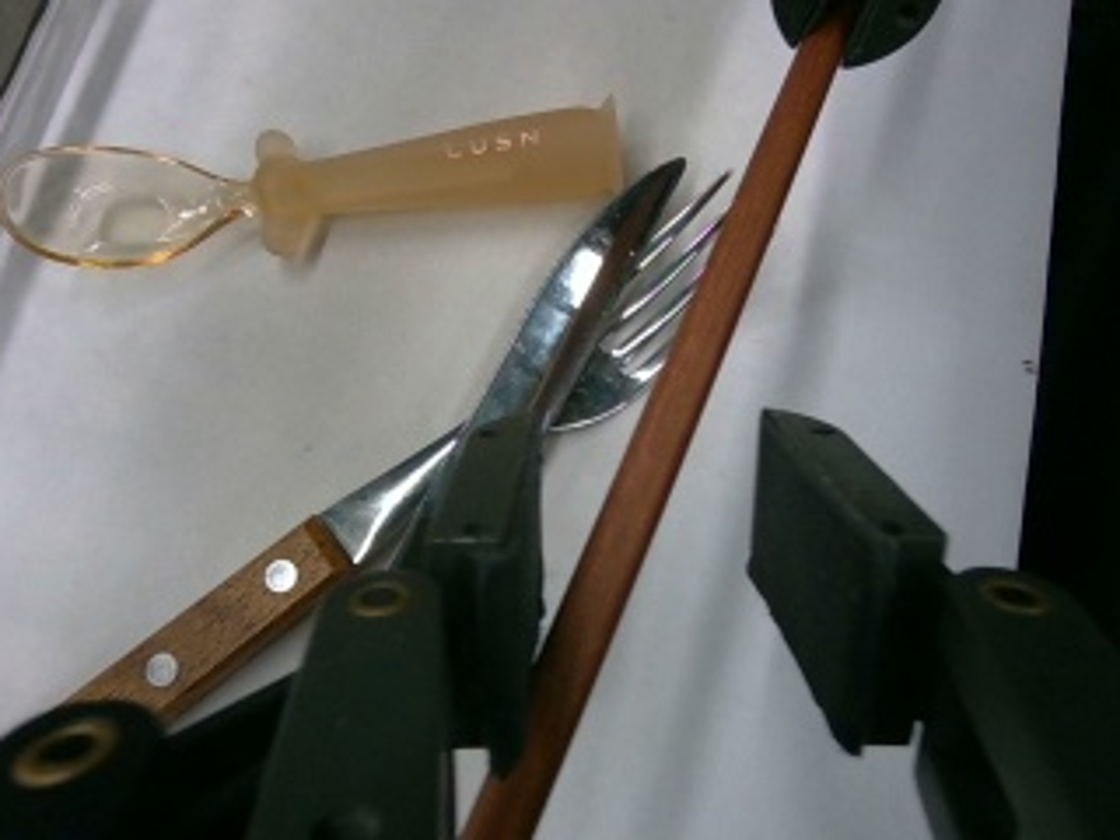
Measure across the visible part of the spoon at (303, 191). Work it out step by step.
Real span ~ 14.2 cm
Edge pixels: (1, 217), (622, 164)
Span in the image = sqrt((622 - 1)**2 + (217 - 164)**2) = 623 px
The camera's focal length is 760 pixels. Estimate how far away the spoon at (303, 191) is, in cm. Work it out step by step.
Distance from the camera = focal length * real span / span in the image = 760 * 14.2 / 623 = 17.3 cm
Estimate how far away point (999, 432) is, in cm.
15.3
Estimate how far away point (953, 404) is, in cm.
15.4
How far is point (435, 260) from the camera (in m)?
0.167
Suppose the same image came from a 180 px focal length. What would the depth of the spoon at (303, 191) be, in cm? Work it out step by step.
Distance from the camera = focal length * real span / span in the image = 180 * 14.2 / 623 = 4.1 cm
